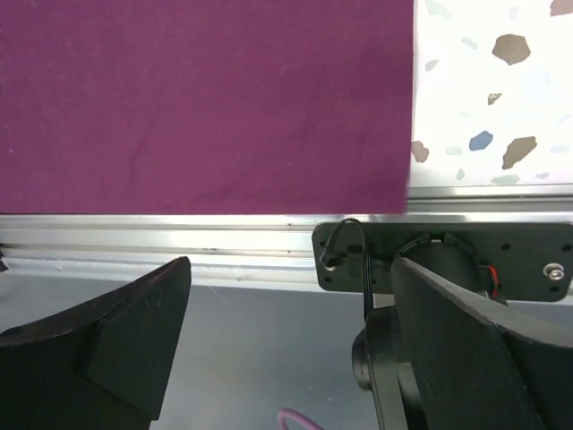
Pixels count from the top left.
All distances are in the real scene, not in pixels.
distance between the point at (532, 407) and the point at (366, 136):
21.2 centimeters
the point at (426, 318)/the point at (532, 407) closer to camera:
the point at (532, 407)
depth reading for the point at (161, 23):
24.2 centimeters
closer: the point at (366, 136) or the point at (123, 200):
the point at (366, 136)
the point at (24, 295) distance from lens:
48.7 centimeters
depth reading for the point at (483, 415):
7.8 centimeters
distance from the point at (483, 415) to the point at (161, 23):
27.9 centimeters
